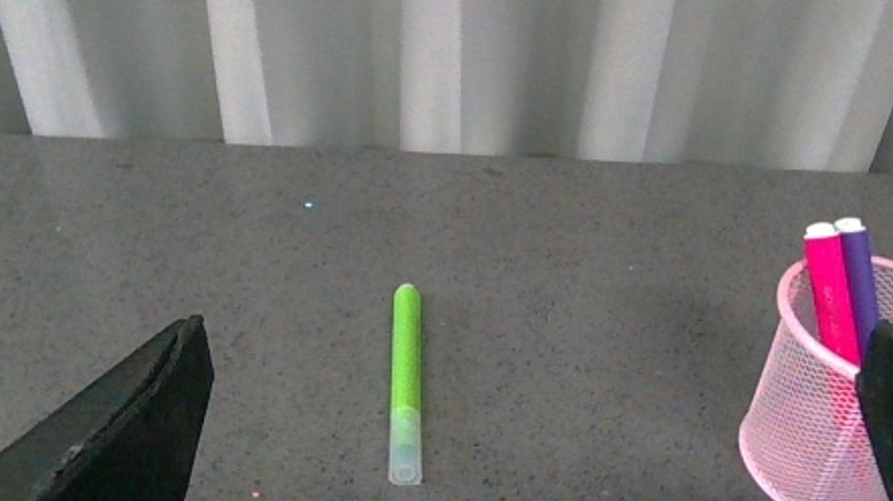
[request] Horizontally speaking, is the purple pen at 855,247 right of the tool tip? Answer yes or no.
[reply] Yes.
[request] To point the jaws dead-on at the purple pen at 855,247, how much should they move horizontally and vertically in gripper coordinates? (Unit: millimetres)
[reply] Right by 163mm / down by 126mm.
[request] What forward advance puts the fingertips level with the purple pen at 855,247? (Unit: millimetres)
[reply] 206mm.
